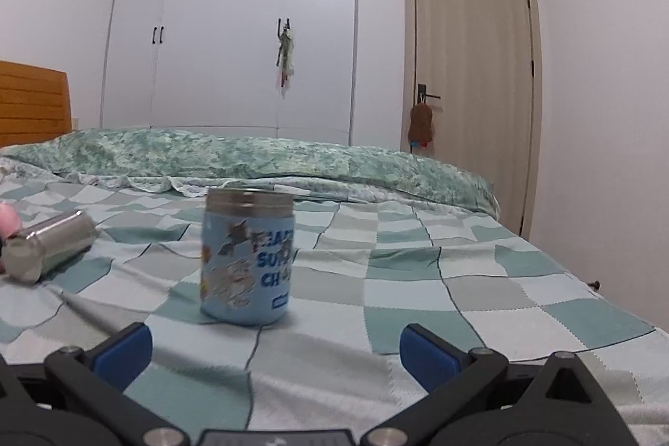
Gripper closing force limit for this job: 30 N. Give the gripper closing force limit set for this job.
30 N
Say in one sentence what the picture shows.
The picture shows a gripper facing a light blue, metal-rimmed container on a bed with a checked sheet in a bedroom.
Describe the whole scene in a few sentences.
A light blue container with a metal rim and cartoon stickers or prints stands on a bed covered with a green, grey and white checked sheet, and a silver cylindrical object lies on its side to the left. A rolled or folded green patterned quilt lies across the bed behind them, with white wardrobe doors and a light wooden door in the background. Two dark gripper fingers with blue pads reach in from the bottom of the view.
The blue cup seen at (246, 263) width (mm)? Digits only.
77
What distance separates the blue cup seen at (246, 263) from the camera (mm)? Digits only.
301
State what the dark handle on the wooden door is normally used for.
Opening and closing the door
